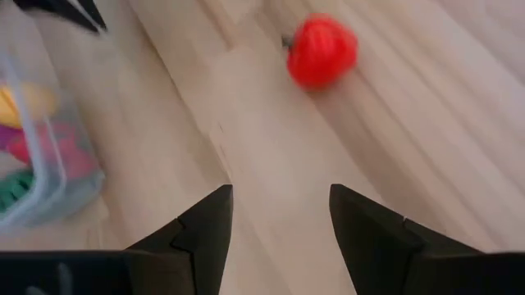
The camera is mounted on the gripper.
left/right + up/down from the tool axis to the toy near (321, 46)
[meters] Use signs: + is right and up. (0.038, 0.059)
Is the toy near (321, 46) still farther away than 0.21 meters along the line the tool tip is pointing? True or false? false
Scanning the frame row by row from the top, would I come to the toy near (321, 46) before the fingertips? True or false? true
